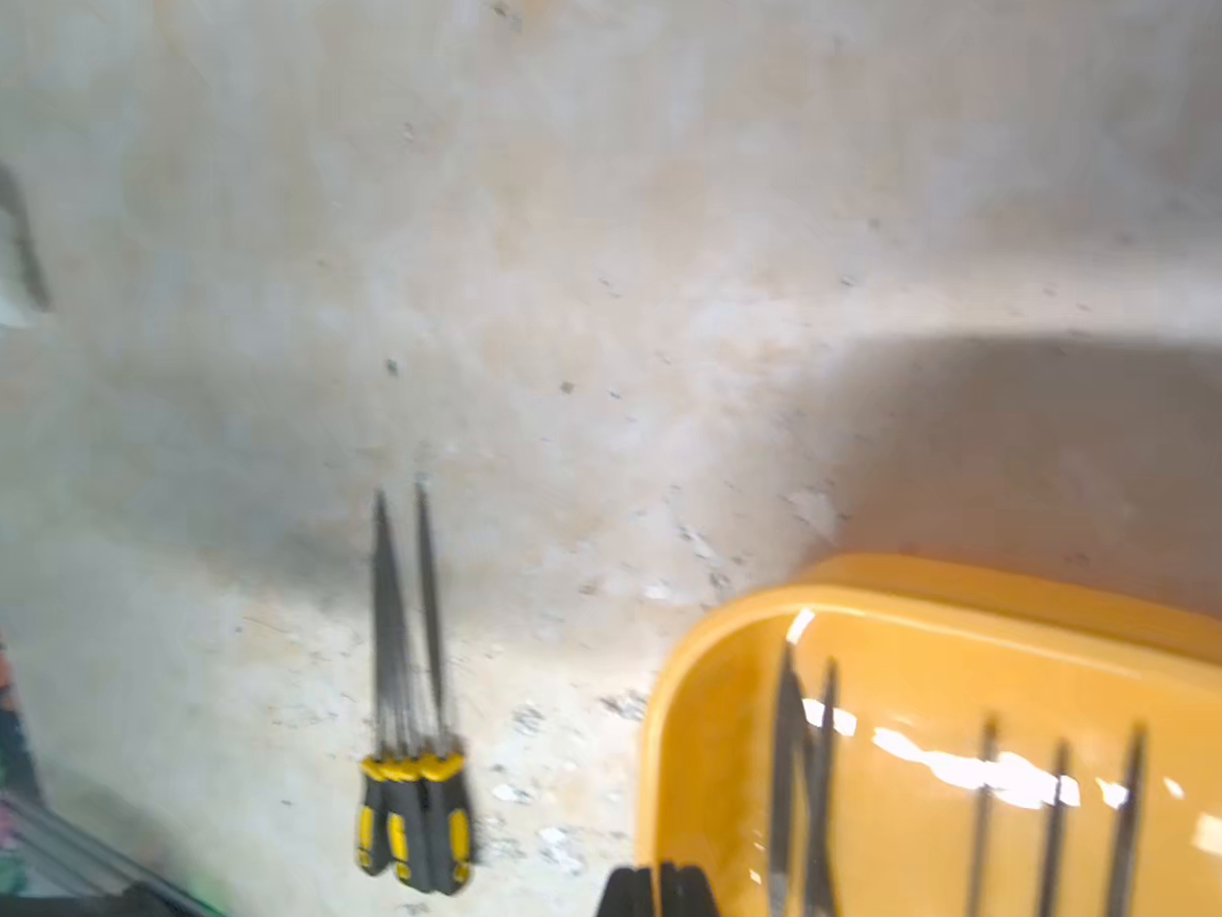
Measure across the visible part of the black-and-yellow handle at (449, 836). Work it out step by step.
True span ~ 6.0 cm
Opposite edges: (441, 758), (456, 892)
Apparent span = sqrt((456 - 441)**2 + (892 - 758)**2) = 135 px
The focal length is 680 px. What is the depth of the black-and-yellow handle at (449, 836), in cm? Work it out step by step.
Distance = focal length * true span / apparent span = 680 * 6.0 / 135 = 30.2 cm
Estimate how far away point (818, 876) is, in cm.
22.6
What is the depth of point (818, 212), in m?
0.188
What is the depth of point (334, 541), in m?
0.320
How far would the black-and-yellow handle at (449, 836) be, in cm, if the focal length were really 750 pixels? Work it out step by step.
Distance = focal length * true span / apparent span = 750 * 6.0 / 135 = 33.3 cm
